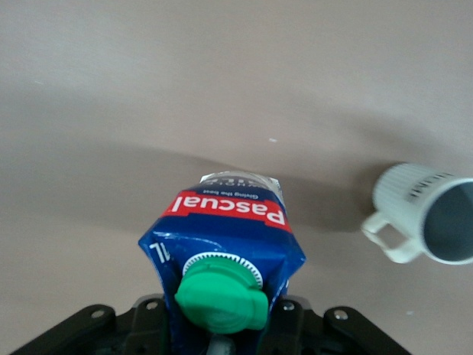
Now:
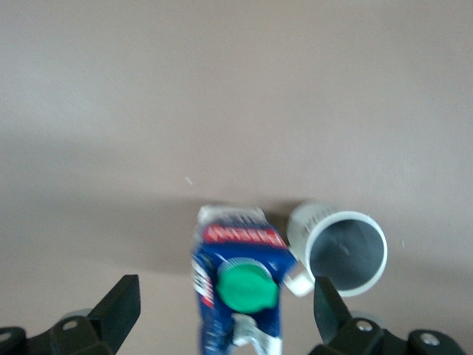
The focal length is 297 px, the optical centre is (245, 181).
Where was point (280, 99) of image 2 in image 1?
[377, 49]
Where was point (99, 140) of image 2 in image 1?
[179, 97]
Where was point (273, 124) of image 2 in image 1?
[367, 78]
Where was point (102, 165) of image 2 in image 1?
[183, 125]
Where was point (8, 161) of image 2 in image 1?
[87, 121]
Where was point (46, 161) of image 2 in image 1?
[125, 120]
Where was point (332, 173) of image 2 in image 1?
[428, 134]
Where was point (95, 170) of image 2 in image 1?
[176, 131]
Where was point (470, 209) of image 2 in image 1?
out of view
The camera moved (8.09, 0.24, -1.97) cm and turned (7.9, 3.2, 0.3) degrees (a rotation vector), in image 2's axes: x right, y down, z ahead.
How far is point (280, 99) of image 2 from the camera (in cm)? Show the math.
Match in image 1: (377, 49)
Lens distortion: small
Without the rotation = (377, 49) rotated by (-7.9, -3.2, -0.3) degrees = (351, 97)
Shift in x = 351 - 280 = 71 px
Pixels from centre = 351 - 245 = 106 px
Depth = (focal length × move right - pixels from centre × move ahead) / shift = (297 × 8.09 - 106 × (-1.97)) / 71 = (2402.73 - (-208.82)) / 71 = 2611.55 / 71 = 36.8 cm
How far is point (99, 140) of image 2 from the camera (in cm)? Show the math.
Match in image 1: (179, 97)
Lens distortion: small
Without the rotation = (179, 97) rotated by (-7.9, -3.2, -0.3) degrees = (163, 139)
Shift in x = 163 - 99 = 64 px
Pixels from centre = 163 - 245 = -82 px
Depth = (focal length × move right - pixels from centre × move ahead) / shift = (297 × 8.09 - (-82) × (-1.97)) / 64 = (2402.73 - 161.54) / 64 = 2241.19 / 64 = 35.0 cm
